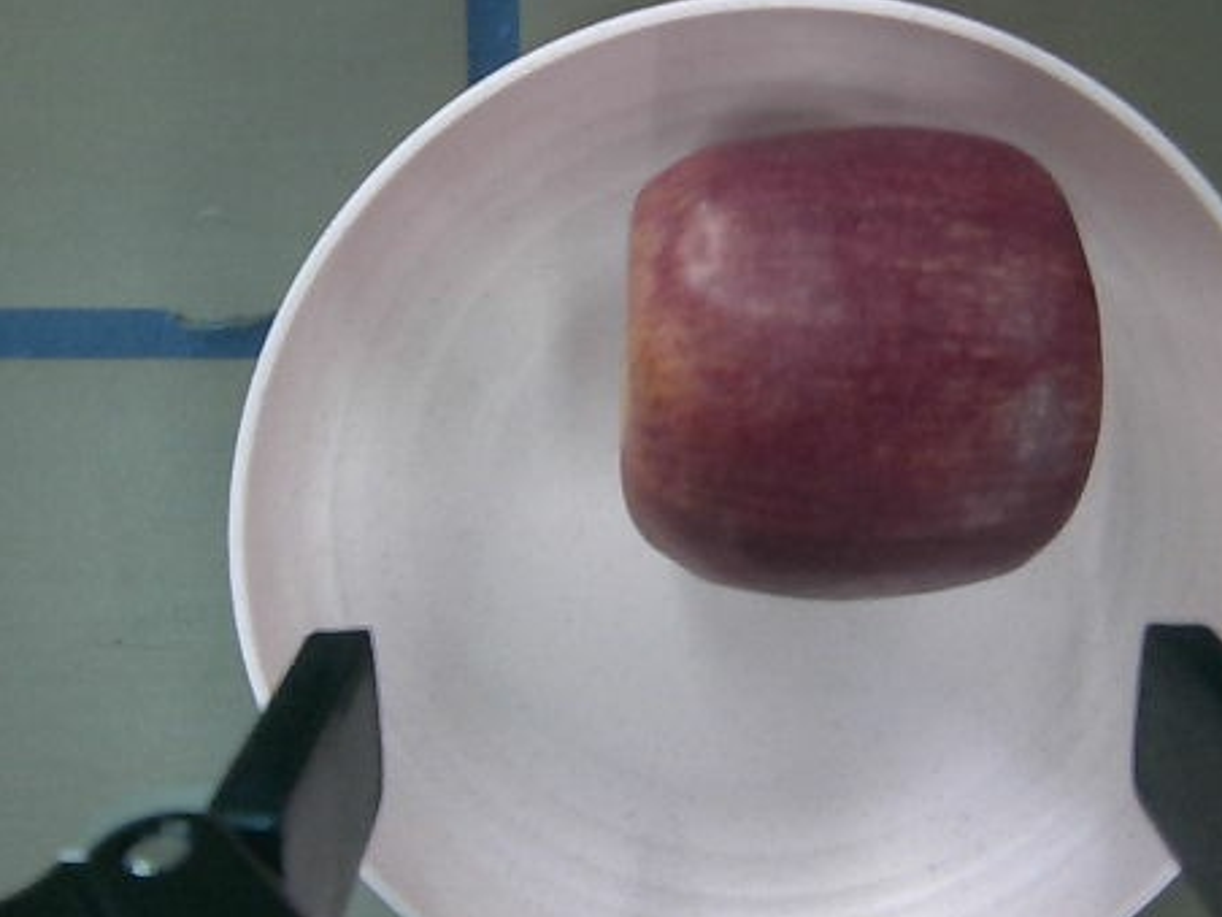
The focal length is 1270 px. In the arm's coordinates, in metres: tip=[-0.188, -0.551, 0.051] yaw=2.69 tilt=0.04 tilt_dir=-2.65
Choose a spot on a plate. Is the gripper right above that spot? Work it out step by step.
Plate: at (679, 793)
Going straight down, the gripper lands at: (742, 600)
Gap right in the image ~ -0.010 m
Gap up in the image ~ -0.065 m
Image right, in the arm's axes = (cos(yaw), sin(yaw)) = (cos(2.69), sin(2.69)) = (-0.900, 0.436)
Image up, in the arm's axes = (-sin(yaw), cos(yaw)) = (-0.436, -0.900)
Move = gap right * image right + gap up * image up = -0.010 * (-0.900, 0.436) + (-0.065) * (-0.436, -0.900) = (0.037, 0.054) m
Goal = tip + move = (-0.188, -0.551) + (0.037, 0.054) = (-0.151, -0.497) m
Length of the move = sqrt(0.037**2 + 0.054**2) = 0.065 m
Lined up (within 0.02 m)? 0.065 >= 0.02, so no
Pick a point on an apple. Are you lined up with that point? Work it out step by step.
Apple: at (866, 377)
Going straight down, the gripper lands at: (742, 600)
Gap right in the image ~ 0.014 m
Gap up in the image ~ 0.035 m
Image right, in the arm's axes = (cos(yaw), sin(yaw)) = (cos(2.69), sin(2.69)) = (-0.900, 0.436)
Image up, in the arm's axes = (-sin(yaw), cos(yaw)) = (-0.436, -0.900)
Move = gap right * image right + gap up * image up = 0.014 * (-0.900, 0.436) + 0.035 * (-0.436, -0.900) = (-0.028, -0.025) m
Goal = tip + move = (-0.188, -0.551) + (-0.028, -0.025) = (-0.216, -0.576) m
Length of the move = sqrt((-0.028)**2 + (-0.025)**2) = 0.038 m
Lined up (within 0.02 m)? 0.038 >= 0.02, so no
